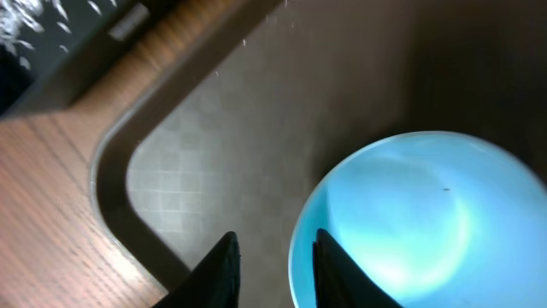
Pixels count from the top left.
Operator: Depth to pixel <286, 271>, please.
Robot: The camera is 6.9 in from pixel <286, 271>.
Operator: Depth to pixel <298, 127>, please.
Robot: The camera is 6.6 in from pixel <298, 127>.
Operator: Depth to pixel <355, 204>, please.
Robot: The camera is 6.6 in from pixel <355, 204>.
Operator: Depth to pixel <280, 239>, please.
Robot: The camera is 6.8 in from pixel <280, 239>.
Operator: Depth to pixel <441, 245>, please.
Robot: The camera is 6.6 in from pixel <441, 245>.
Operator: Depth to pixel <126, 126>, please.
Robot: The camera is 6.7 in from pixel <126, 126>.
